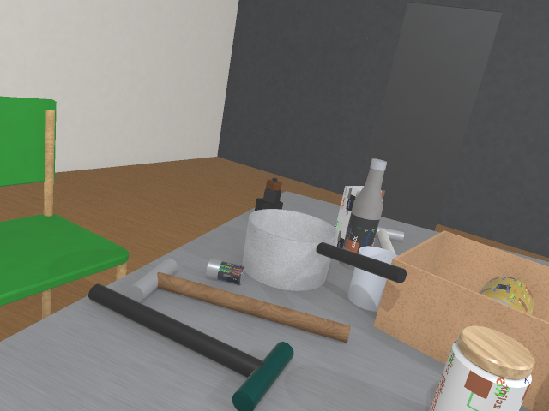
Q1. The cube at (x=272, y=196) and the pot at (x=298, y=257): distance, in meters?
A1. 0.357 m

Q2. The jar at (x=484, y=373) and the bottle at (x=365, y=211): distance, in meters?
A2. 0.447 m

Q3. Point (x=120, y=307) and point (x=457, y=22): distance, in meters?
A3. 1.935 m

Q4. Point (x=366, y=361) and point (x=52, y=146): distance, in meters?
A4. 1.222 m

Q5. Point (x=431, y=251) and point (x=430, y=45): distance, in meters?
A5. 1.490 m

Q6. camera to the jar at (x=484, y=373) distance pls
(Unit: meters)
A6. 0.399 m

